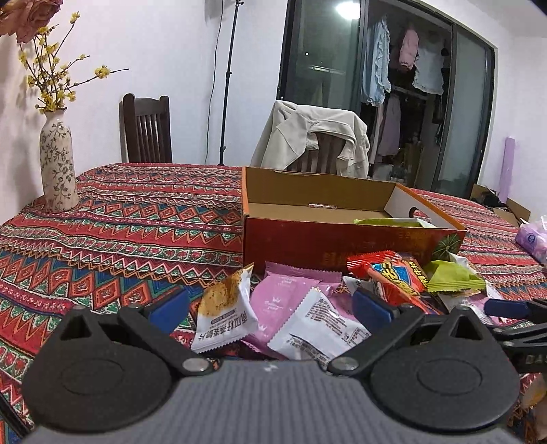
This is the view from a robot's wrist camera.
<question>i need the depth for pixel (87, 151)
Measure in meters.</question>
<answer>0.568 meters, roughly.</answer>
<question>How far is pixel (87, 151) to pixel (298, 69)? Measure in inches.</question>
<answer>Close to 69.9 inches.</answer>
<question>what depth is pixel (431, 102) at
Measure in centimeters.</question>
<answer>Its depth is about 304.2 centimeters.</answer>
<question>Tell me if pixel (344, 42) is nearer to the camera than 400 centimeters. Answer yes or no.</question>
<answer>yes</answer>
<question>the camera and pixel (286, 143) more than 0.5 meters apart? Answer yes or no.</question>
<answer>yes</answer>
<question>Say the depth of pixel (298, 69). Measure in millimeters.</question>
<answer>Around 1781 millimeters.</answer>
